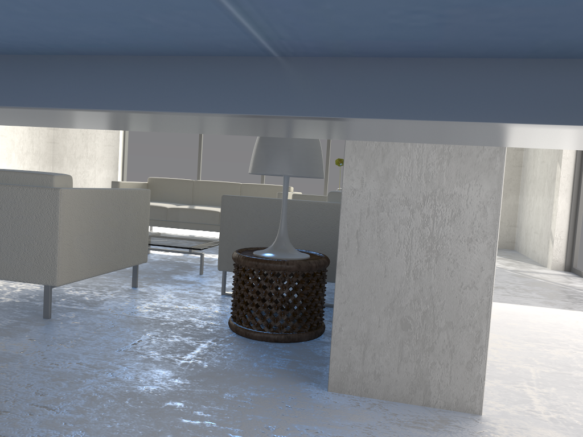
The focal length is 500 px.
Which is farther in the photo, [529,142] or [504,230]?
[504,230]

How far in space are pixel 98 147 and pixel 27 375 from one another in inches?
270

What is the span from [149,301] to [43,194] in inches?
31.8

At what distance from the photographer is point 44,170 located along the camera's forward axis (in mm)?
8008

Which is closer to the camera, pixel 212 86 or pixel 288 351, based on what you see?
pixel 212 86

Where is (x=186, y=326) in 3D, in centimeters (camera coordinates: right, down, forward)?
(-48, 49, 230)

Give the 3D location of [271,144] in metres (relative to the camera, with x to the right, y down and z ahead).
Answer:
(-0.08, -0.32, 2.17)

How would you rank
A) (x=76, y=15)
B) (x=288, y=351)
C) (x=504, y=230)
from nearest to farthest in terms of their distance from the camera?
1. (x=76, y=15)
2. (x=288, y=351)
3. (x=504, y=230)

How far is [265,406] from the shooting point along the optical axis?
1531 millimetres

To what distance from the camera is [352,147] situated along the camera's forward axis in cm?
161

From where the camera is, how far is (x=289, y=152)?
2151mm

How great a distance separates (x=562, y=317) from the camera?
9.72 feet

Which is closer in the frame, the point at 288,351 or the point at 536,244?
the point at 288,351

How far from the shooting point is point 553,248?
4.94 meters

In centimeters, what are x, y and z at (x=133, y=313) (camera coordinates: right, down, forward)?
(-77, 46, 247)

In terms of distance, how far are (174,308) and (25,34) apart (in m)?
2.43

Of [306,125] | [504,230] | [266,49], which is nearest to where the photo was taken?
[266,49]

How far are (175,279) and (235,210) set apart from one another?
796 millimetres

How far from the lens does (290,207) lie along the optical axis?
110 inches

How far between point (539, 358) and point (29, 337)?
2113 mm

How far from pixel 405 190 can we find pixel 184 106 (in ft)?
4.37

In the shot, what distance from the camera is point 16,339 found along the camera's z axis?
199 centimetres

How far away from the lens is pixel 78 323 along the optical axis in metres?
2.24
